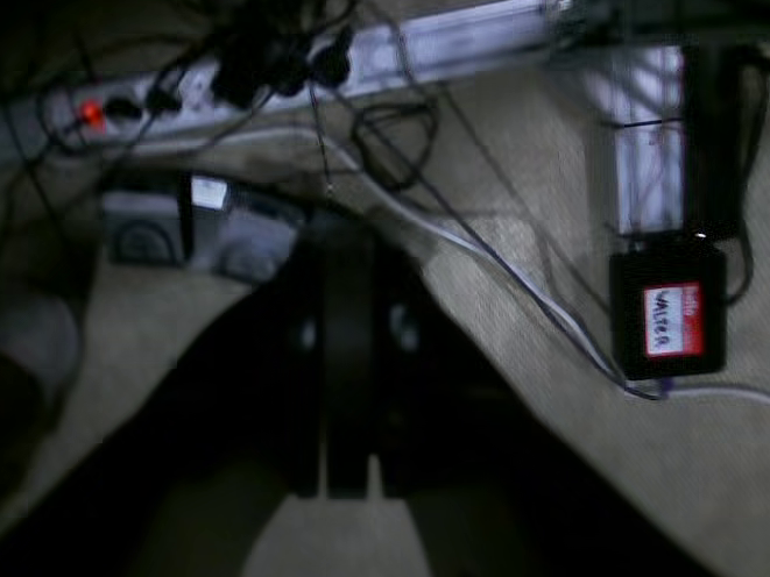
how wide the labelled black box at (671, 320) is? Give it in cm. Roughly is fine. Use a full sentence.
Measured across, the labelled black box at (671, 320) comes to 11 centimetres.
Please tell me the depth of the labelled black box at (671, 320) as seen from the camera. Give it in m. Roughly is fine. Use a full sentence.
The estimated depth of the labelled black box at (671, 320) from the camera is 0.62 metres.
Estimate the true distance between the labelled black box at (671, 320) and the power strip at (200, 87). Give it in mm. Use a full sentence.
Between the labelled black box at (671, 320) and the power strip at (200, 87), the distance is 504 millimetres.
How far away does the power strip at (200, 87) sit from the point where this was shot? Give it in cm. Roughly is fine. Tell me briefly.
The depth of the power strip at (200, 87) is 59 centimetres.
